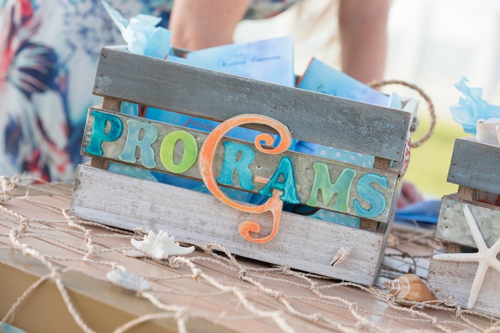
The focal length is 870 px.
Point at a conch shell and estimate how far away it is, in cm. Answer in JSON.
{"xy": [410, 288], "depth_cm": 81.7}
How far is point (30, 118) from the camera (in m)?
1.207
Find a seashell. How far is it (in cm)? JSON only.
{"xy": [158, 246], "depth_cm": 79.9}
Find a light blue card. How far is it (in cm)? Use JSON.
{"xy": [339, 84], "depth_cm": 96.7}
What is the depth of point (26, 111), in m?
1.205
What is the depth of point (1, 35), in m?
1.213
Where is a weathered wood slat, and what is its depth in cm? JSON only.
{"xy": [253, 98], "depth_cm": 83.5}
